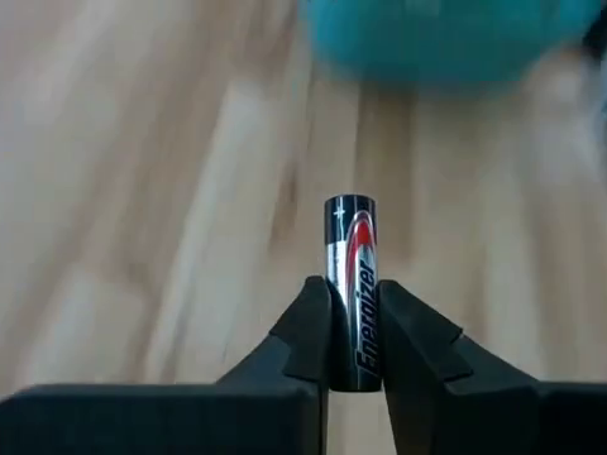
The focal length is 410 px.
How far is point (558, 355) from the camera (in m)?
0.24
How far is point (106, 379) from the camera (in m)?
0.17
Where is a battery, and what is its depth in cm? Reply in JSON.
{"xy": [355, 377], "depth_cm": 8.9}
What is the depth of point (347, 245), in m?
0.10
